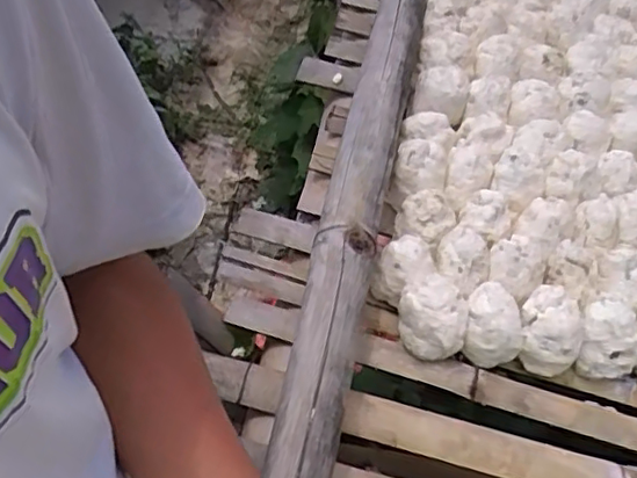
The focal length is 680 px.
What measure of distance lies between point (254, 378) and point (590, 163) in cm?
45.5

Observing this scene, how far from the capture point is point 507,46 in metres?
0.879

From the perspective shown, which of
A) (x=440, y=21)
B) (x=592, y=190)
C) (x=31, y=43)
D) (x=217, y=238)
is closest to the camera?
(x=31, y=43)

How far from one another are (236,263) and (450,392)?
254 millimetres

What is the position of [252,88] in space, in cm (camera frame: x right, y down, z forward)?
(-18.9, -42.8, 194.0)

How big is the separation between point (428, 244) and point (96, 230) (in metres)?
0.432

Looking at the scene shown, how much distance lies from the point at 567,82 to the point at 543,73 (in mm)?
33

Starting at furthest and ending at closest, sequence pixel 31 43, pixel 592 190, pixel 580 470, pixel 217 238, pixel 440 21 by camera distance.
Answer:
pixel 217 238 > pixel 440 21 > pixel 592 190 > pixel 580 470 > pixel 31 43

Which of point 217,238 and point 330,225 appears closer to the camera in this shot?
point 330,225

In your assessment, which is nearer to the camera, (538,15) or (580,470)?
(580,470)

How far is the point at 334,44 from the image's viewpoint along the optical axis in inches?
38.00

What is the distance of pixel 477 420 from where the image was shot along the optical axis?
26.15 inches

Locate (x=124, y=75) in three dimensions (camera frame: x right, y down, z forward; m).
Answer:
(-0.090, -0.075, 0.314)

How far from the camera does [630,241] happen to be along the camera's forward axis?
747mm

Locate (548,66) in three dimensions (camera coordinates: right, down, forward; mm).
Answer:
(294, -220, 880)

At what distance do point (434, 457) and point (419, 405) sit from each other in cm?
5.2

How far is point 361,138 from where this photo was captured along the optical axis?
74.0 centimetres

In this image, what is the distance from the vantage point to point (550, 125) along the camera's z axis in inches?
32.21

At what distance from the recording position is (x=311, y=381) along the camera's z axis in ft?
1.879

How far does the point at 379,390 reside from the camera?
67.2 cm

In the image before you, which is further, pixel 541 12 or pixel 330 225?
pixel 541 12

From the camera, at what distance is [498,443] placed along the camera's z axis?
649 millimetres

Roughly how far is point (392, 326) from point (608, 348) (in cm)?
21.3
